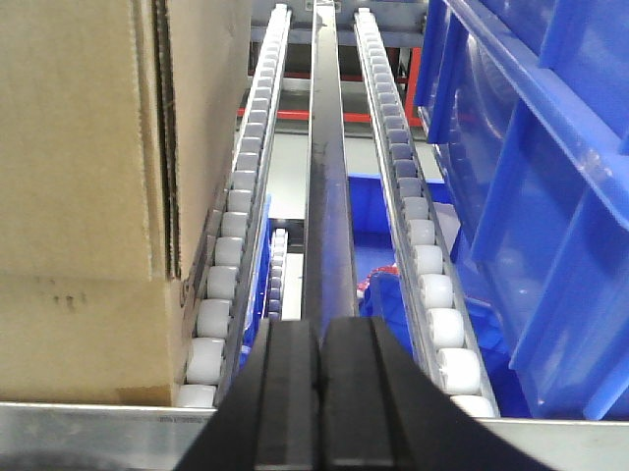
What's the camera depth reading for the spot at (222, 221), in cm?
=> 45.0 centimetres
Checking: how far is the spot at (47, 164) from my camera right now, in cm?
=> 16.9 centimetres
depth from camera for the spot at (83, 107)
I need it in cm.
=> 16.0 centimetres
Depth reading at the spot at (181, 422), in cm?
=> 25.7 centimetres
